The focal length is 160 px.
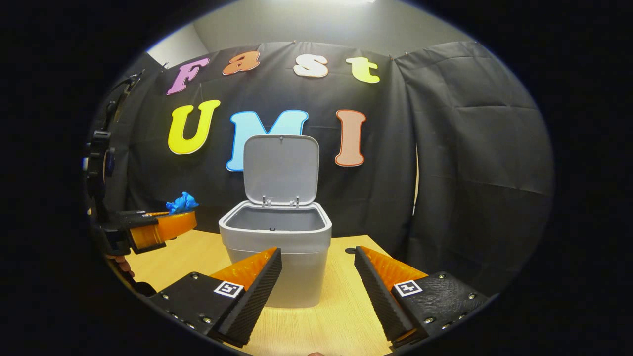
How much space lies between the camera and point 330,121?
66.7cm

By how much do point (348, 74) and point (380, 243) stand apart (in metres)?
1.10

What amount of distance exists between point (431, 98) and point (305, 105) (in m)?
0.64

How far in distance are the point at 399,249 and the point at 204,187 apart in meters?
1.10

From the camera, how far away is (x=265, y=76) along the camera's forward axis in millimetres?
590

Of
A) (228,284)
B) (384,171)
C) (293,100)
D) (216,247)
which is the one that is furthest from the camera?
(384,171)

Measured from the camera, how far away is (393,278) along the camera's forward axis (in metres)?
0.08

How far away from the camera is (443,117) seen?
1.609 feet

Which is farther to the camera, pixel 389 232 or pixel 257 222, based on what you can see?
pixel 389 232

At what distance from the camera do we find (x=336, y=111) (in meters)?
0.67

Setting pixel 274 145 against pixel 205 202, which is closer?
pixel 274 145

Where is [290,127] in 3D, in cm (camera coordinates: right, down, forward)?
(-11.8, -26.4, 61.9)

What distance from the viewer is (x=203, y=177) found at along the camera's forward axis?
58.3cm

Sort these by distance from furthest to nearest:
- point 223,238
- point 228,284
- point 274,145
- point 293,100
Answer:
point 293,100, point 274,145, point 223,238, point 228,284

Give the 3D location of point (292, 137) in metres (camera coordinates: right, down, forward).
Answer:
(-0.063, -0.129, 0.371)

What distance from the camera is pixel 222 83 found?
21.56 inches

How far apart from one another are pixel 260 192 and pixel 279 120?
0.39 metres

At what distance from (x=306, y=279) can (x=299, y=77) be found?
0.89 m

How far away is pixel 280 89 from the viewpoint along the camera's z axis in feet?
2.00

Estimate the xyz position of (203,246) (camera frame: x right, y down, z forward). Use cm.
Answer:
(-47.4, 29.6, 47.6)

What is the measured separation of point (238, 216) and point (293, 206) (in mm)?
151

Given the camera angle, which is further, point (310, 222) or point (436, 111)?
point (436, 111)

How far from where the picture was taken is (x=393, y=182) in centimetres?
76.0
